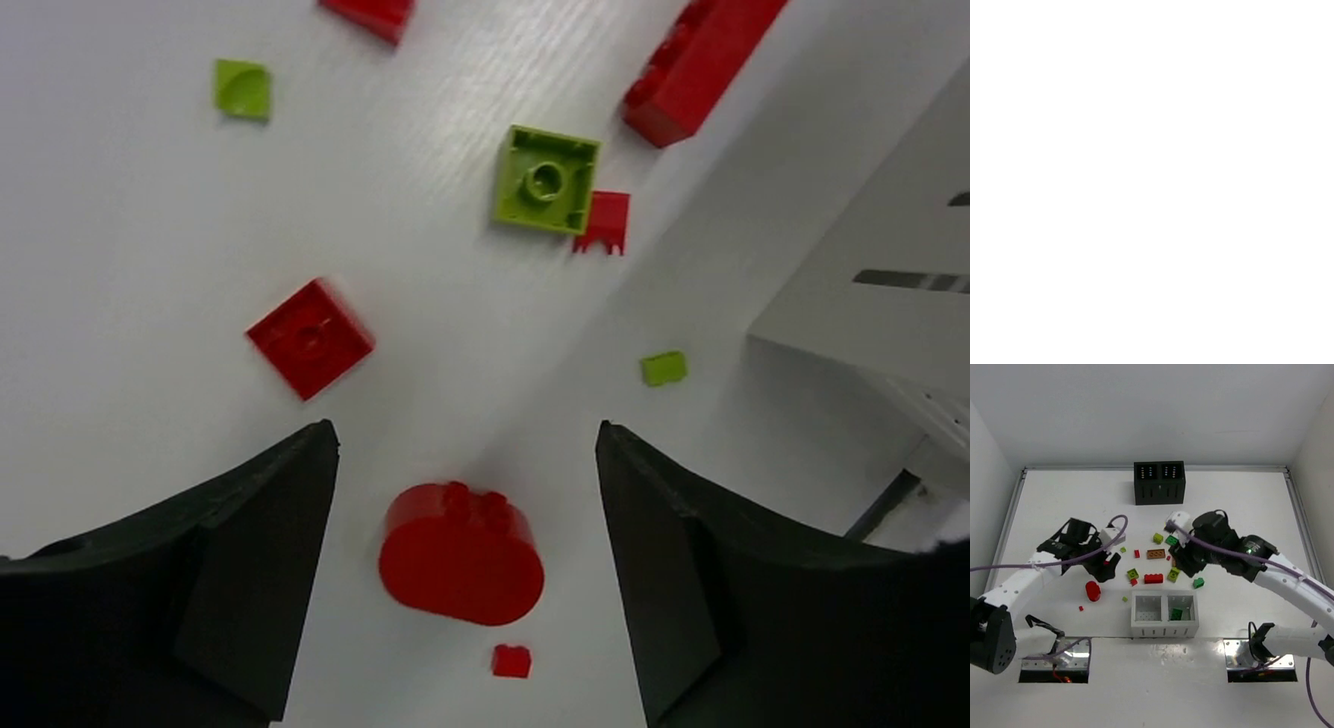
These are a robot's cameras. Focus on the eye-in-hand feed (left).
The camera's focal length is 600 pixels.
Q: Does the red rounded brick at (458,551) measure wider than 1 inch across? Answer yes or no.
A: yes
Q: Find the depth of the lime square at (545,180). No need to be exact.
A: 8 inches
